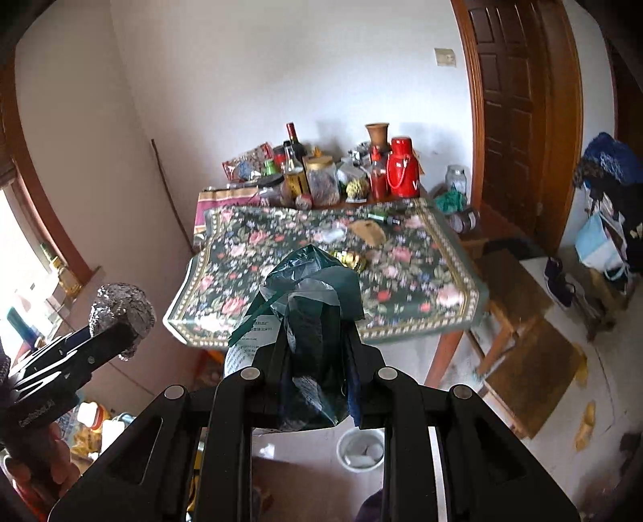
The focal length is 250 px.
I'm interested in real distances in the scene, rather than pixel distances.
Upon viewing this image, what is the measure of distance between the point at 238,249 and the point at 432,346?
3.208ft

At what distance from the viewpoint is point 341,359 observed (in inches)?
3.76

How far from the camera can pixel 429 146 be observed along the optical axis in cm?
91.5

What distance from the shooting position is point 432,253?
520mm

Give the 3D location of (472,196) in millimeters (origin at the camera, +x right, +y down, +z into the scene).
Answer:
(788, -347, 1020)

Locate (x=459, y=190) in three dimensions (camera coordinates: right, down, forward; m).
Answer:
(0.648, -0.333, 0.931)

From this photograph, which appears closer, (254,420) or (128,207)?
(254,420)

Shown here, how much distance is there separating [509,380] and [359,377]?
0.704 meters

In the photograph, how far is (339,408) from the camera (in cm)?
9.2

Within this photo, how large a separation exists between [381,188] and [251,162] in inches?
23.07

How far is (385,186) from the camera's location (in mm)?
766

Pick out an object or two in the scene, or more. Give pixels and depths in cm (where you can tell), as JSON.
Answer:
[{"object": "gold wrapper", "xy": [349, 259], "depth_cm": 55.1}, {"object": "wooden stool", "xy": [518, 297], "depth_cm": 63.2}, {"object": "brown door", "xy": [518, 100]}, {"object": "brown paper scrap", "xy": [368, 233], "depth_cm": 60.4}, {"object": "dark green plastic bag", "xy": [314, 304], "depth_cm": 9.7}]

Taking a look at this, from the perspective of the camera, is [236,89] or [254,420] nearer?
[254,420]

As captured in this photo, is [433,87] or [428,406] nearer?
[428,406]

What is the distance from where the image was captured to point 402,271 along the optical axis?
19.86 inches

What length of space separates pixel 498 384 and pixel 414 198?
0.607m

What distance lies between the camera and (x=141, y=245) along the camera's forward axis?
0.929 m

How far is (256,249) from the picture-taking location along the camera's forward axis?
27.78 inches
